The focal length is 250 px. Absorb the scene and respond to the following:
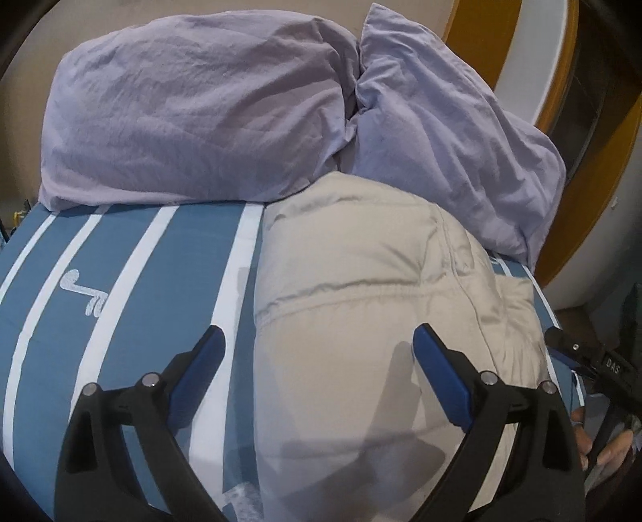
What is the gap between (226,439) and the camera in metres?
0.15

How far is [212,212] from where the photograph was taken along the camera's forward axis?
1.094ft

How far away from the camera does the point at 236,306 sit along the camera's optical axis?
242 millimetres

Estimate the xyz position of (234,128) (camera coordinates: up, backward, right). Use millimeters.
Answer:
(176, -277, -112)

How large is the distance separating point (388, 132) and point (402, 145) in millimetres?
29

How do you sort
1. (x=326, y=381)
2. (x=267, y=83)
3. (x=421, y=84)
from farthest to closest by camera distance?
1. (x=421, y=84)
2. (x=267, y=83)
3. (x=326, y=381)

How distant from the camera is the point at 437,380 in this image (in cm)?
8.2

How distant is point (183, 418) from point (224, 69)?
0.36m

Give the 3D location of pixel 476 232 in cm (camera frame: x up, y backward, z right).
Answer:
(5.6, -39.7, 29.7)

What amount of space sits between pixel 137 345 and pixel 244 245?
180 millimetres

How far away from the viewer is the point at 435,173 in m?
0.33

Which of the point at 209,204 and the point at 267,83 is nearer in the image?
the point at 267,83

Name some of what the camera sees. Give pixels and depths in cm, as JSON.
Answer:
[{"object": "pillows", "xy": [201, 121], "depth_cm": 25.4}, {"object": "striped bed", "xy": [161, 257], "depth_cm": 25.7}]

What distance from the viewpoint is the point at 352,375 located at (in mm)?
105

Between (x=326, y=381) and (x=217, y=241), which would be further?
(x=217, y=241)

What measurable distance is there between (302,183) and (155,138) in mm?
234

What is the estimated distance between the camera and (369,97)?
312 millimetres

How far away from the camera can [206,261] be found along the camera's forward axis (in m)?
0.27
